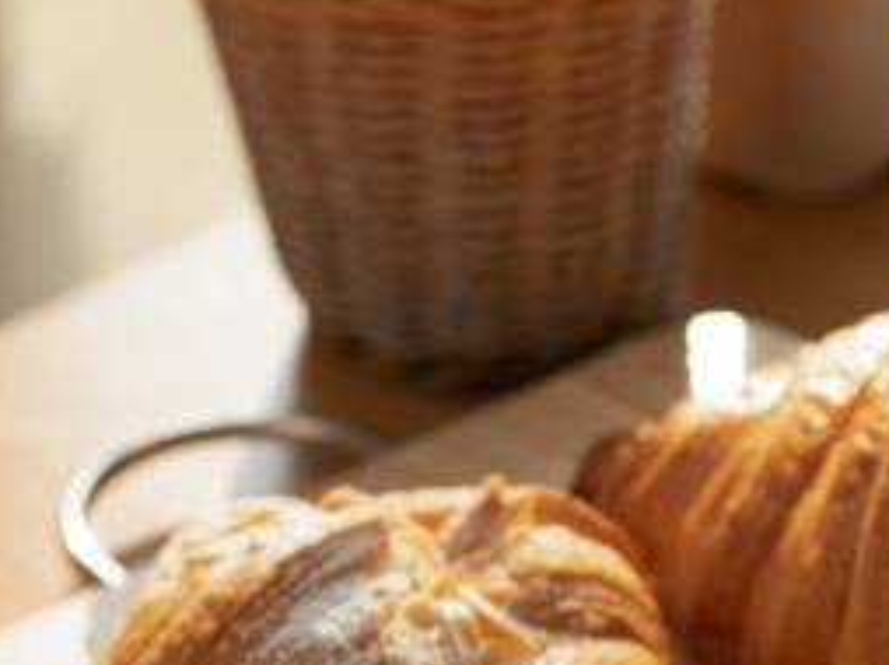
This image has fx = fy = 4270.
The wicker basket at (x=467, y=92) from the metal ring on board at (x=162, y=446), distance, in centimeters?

approximately 10.4 centimeters

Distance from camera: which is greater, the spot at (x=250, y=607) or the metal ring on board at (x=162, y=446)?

the metal ring on board at (x=162, y=446)

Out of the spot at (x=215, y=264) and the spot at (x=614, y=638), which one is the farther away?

the spot at (x=215, y=264)

